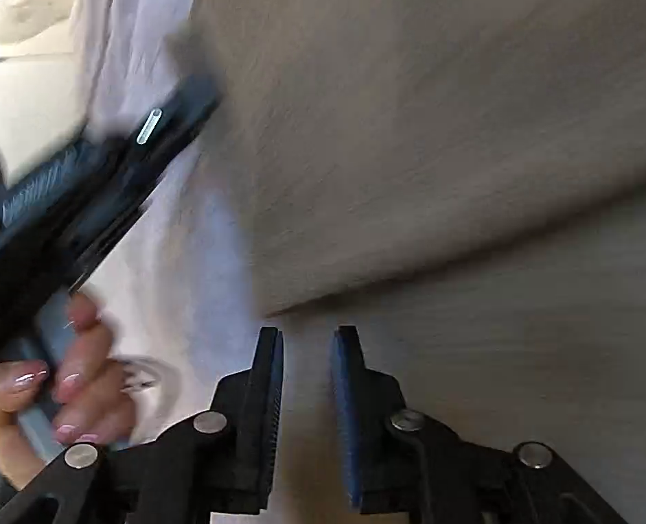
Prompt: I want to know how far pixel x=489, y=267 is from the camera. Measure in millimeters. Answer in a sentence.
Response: Pixel x=489, y=267 lies at roughly 97mm from the camera.

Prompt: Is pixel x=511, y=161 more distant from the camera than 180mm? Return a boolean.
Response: False

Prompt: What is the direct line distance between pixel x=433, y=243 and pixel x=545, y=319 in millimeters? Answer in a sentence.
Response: The distance of pixel x=433, y=243 from pixel x=545, y=319 is about 35mm.

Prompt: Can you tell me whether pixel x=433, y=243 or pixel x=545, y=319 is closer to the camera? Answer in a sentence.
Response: Looking at pixel x=433, y=243 and pixel x=545, y=319, the camera sits closer to pixel x=545, y=319.

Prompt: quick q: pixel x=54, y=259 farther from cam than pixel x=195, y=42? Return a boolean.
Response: False

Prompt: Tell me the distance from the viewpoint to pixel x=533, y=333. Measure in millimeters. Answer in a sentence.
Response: The distance between the lens and pixel x=533, y=333 is 89mm.

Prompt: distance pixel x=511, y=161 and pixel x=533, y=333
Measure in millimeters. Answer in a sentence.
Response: The distance from pixel x=511, y=161 to pixel x=533, y=333 is 39mm.

